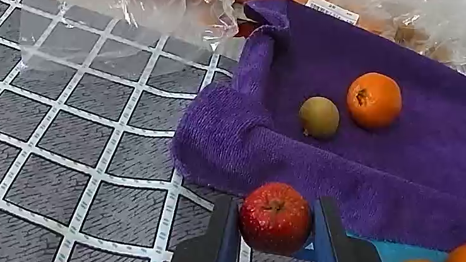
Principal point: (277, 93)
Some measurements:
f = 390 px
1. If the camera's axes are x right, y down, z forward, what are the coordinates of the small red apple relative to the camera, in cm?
(0.0, 3.1, 10.8)
